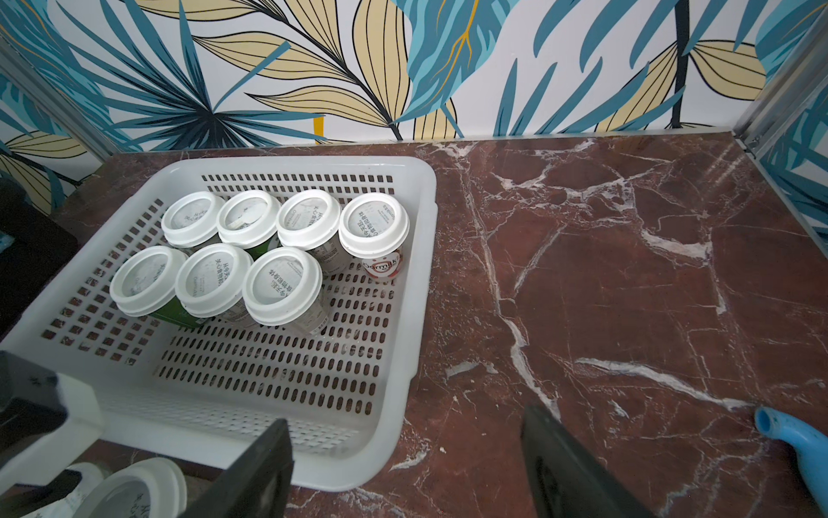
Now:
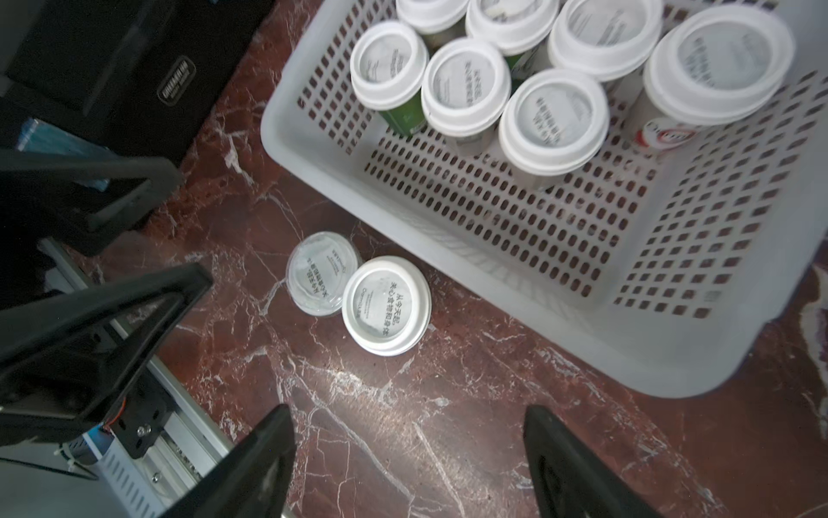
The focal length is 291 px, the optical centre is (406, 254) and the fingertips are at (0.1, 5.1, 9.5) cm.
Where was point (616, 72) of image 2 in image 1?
[317, 242]
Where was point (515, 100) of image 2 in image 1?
[247, 276]
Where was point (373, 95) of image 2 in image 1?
[134, 304]
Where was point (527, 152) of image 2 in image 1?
[267, 309]
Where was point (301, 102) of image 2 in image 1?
[49, 334]
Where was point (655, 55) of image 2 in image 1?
[339, 226]
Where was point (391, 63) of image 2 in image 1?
[156, 275]
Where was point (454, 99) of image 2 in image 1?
[208, 288]
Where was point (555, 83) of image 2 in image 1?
[278, 258]
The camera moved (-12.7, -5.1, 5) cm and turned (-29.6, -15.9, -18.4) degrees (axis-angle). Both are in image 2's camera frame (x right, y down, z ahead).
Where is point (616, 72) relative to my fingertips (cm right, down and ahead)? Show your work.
Match in image 1: (317, 242)
Lens distortion: small
Corrected for the turn = (317, 242) rotated by (29.6, 15.9, 18.4) degrees = (429, 59)
Parallax in x = 429 - 616 = -187 px
Pixels from centre = 429 - 406 = 23 px
Depth = (focal length · move right - pixels from centre · move ahead) / parallax = (291 · (-12.7) - 23 · 5) / (-187) = (-3695.7 - 115) / (-187) = -3810.7 / (-187) = 20.4 cm
Right of the camera ≈ 14.7 cm
Down from the camera ≈ -11.9 cm
From the fingertips = (right, down, depth) - fingertips = (14.7, -11.9, 20.4) - (0.1, 5.1, 9.5) = (14.6, -17.0, 10.9) cm
Would the fingertips close on that exact spot? no
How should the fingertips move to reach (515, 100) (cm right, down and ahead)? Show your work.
Match in image 1: (247, 276)
Lens distortion: small
Corrected for the turn = (247, 276) rotated by (29.6, 15.9, 18.4) degrees = (352, 82)
Parallax in x = 352 - 515 = -163 px
Pixels from centre = 352 - 406 = -54 px
Depth = (focal length · move right - pixels from centre · move ahead) / parallax = (291 · (-12.7) - (-54) · 5) / (-163) = (-3695.7 - (-270)) / (-163) = -3425.7 / (-163) = 21.0 cm
Right of the camera ≈ 7.9 cm
Down from the camera ≈ -10.3 cm
From the fingertips = (right, down, depth) - fingertips = (7.9, -10.3, 21.0) - (0.1, 5.1, 9.5) = (7.8, -15.4, 11.5) cm
Would the fingertips close on that exact spot? no
